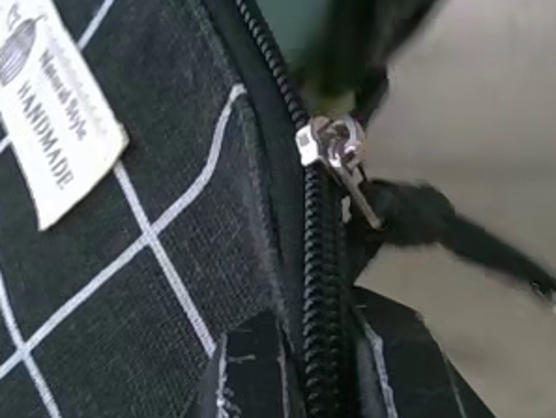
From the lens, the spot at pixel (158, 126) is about twelve centimetres away.
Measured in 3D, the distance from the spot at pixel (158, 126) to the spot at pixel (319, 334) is six centimetres.
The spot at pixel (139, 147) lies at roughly thirteen centimetres from the camera.
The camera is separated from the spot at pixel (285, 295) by eight centimetres.
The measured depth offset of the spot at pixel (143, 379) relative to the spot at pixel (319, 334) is four centimetres.
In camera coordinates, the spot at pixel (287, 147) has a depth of nine centimetres.
